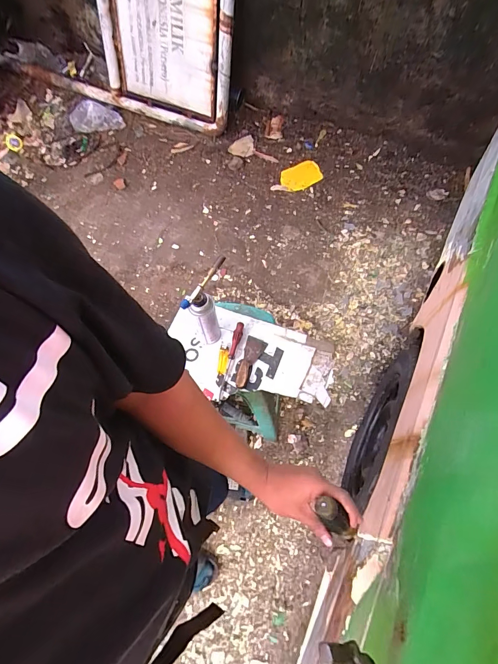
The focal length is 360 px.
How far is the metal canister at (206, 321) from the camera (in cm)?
90.9
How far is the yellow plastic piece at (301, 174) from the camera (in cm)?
175.9
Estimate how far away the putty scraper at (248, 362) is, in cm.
93.2
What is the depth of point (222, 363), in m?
0.945
